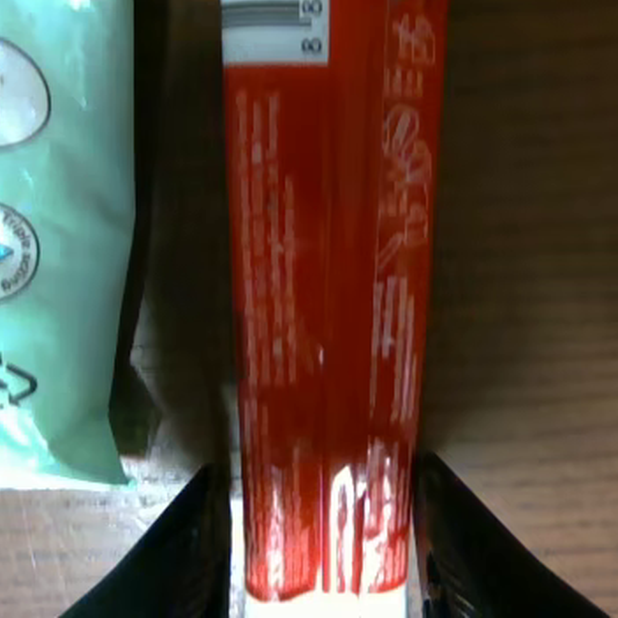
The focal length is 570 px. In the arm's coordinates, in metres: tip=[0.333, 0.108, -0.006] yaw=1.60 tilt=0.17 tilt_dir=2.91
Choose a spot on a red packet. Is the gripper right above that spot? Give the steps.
Red packet: at (335, 46)
Where the gripper would land: (307, 507)
Offset right in the picture ~ 0.003 m
Offset up in the picture ~ 0.070 m
Picture right, in the arm's axes = (cos(yaw), sin(yaw)) = (cos(1.60), sin(1.60)) = (-0.029, 1.000)
Picture up, in the arm's axes = (-sin(yaw), cos(yaw)) = (-1.000, -0.029)
Move = offset right * picture right + offset up * picture up = 0.003 * (-0.029, 1.000) + 0.070 * (-1.000, -0.029) = (-0.070, 0.001) m
Target = tip + move = (0.333, 0.108) + (-0.070, 0.001) = (0.263, 0.109) m
Length of the move = sqrt((-0.070)**2 + 0.001**2) = 0.070 m
Lined up (within 0.02 m)? 0.070 >= 0.02, so no
